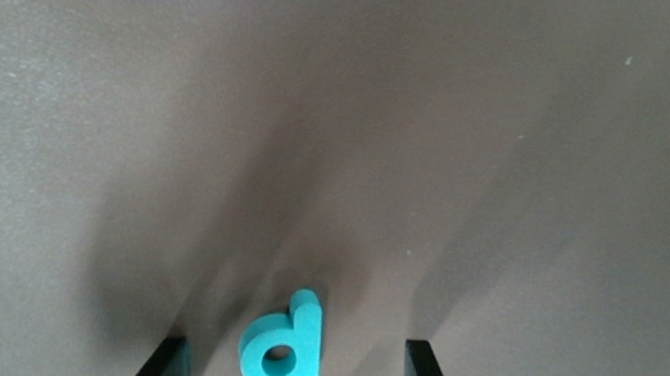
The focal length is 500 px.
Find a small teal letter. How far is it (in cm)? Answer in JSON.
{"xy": [294, 333], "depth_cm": 14.6}
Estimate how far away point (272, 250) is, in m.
0.15
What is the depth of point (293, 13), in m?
0.13
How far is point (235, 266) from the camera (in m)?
0.14
